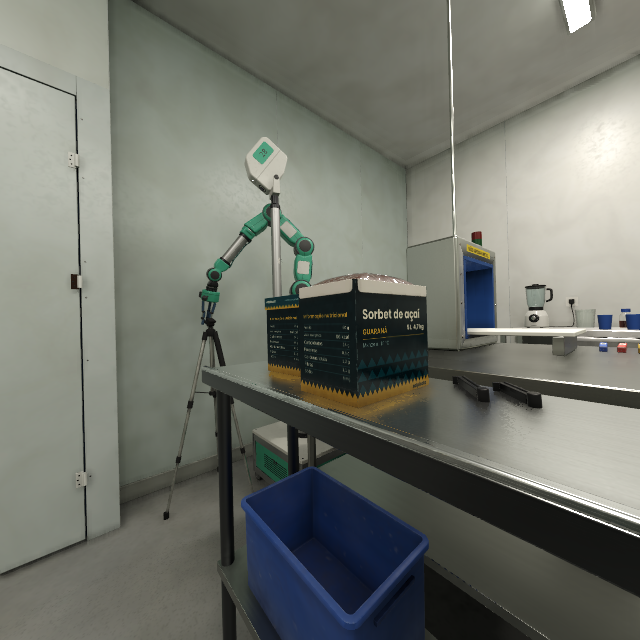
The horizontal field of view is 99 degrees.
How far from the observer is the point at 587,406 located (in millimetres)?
385

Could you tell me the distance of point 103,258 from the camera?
133.5cm

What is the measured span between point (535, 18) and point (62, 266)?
124.25 inches

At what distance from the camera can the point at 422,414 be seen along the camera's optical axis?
0.37 m

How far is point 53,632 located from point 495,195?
3993 mm

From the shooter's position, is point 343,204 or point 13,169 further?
point 343,204

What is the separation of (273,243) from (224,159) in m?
0.97

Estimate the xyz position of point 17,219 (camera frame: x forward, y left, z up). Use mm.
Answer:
(1153, 1286, 427)

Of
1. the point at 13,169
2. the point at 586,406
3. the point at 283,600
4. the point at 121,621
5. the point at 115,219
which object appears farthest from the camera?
the point at 115,219

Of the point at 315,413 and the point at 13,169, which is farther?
the point at 13,169

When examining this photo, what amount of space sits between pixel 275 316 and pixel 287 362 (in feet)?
0.41

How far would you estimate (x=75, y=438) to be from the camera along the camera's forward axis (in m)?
1.26

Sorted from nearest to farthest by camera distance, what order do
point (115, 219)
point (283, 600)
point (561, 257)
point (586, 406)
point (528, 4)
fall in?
point (586, 406)
point (283, 600)
point (115, 219)
point (528, 4)
point (561, 257)

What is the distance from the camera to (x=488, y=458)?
251 mm

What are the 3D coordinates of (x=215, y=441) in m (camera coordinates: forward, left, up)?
(1.891, 0.729, -0.847)

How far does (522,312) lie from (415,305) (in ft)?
9.02

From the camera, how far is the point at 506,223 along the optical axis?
8.847 ft

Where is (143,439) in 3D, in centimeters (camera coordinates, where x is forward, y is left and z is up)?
(161.7, 105.3, -71.3)

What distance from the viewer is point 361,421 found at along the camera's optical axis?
0.33 m

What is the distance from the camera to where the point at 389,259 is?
326.5 centimetres

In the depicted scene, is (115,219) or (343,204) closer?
(115,219)

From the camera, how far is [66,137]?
125.8 centimetres

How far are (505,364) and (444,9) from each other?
7.580ft
